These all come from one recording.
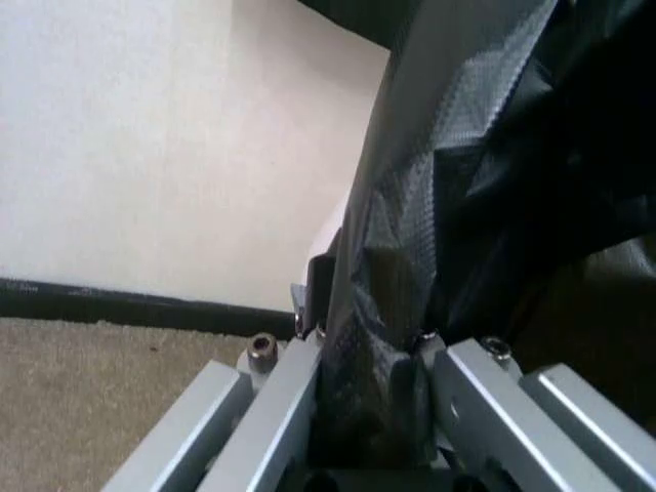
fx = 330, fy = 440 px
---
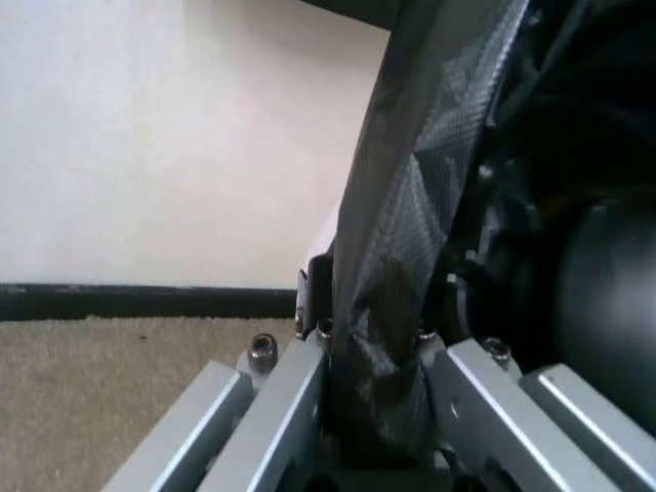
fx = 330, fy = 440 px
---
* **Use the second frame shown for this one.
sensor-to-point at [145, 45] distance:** 336 mm
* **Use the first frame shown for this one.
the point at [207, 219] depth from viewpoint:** 429 mm
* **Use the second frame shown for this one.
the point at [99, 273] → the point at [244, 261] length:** 202 mm
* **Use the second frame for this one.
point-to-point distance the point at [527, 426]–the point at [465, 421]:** 15 mm
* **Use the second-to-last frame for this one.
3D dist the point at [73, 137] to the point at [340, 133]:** 285 mm
